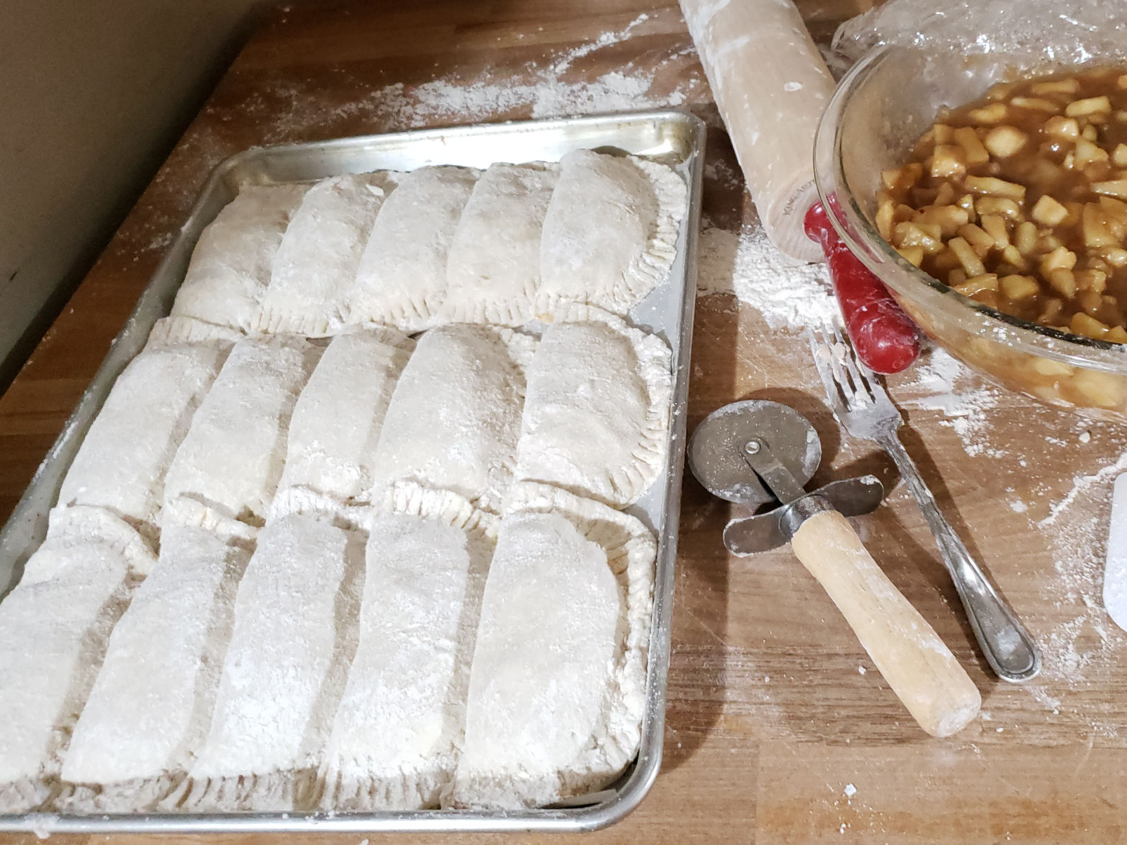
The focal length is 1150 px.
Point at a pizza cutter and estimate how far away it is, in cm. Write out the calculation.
Location: (827, 549)
Endpoints: (718, 408), (965, 723)
Size in the image = √((965 − 718)² + (723 − 408)²) = 400 px
Actual size ≈ 17.4 cm
Depth = focal length × actual size ÷ size in the image = 1150 × 17.4 ÷ 400 = 50.0 cm
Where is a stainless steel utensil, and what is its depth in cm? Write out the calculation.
Location: (965, 573)
Endpoints: (816, 328), (1027, 679)
Size in the image = √((1027 − 816)² + (679 − 328)²) = 410 px
Actual size ≈ 18.8 cm
Depth = focal length × actual size ÷ size in the image = 1150 × 18.8 ÷ 410 = 52.7 cm
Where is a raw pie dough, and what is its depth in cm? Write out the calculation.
Location: (556, 654)
Endpoints: (525, 806), (584, 500)
Size in the image = √((584 − 525)² + (806 − 500)²) = 312 px
Actual size ≈ 13.3 cm
Depth = focal length × actual size ÷ size in the image = 1150 × 13.3 ÷ 312 = 49.0 cm
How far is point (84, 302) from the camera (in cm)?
72.6
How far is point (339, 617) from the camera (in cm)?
52.5
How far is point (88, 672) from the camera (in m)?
0.529
